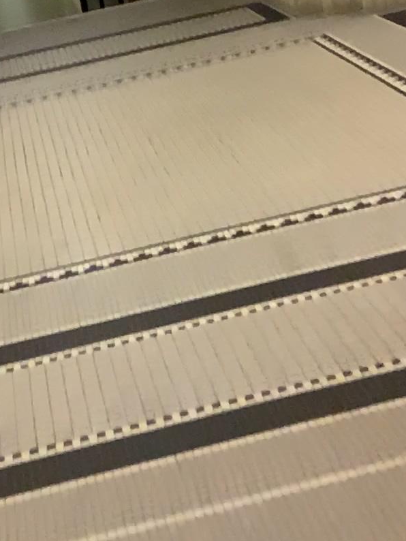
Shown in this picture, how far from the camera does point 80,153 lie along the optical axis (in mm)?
4490

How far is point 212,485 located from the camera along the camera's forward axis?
2.34 meters

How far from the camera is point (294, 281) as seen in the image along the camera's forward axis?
124 inches

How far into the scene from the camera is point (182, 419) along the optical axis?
258cm

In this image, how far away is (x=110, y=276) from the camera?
3380mm

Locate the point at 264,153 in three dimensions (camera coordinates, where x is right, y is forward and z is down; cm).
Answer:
(23, 413, -44)

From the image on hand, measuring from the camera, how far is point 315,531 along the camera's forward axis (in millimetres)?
2165

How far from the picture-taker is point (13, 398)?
279cm

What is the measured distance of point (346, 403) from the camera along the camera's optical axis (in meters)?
2.52

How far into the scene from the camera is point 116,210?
152 inches
